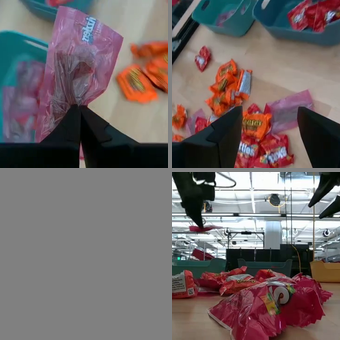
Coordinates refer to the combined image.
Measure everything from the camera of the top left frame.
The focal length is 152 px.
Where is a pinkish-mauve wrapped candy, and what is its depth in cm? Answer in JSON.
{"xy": [78, 70], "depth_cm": 11.3}
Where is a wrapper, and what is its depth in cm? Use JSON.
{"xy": [75, 102], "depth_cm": 11.5}
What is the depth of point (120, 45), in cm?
11.7
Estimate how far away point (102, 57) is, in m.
0.115
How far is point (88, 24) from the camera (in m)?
0.109
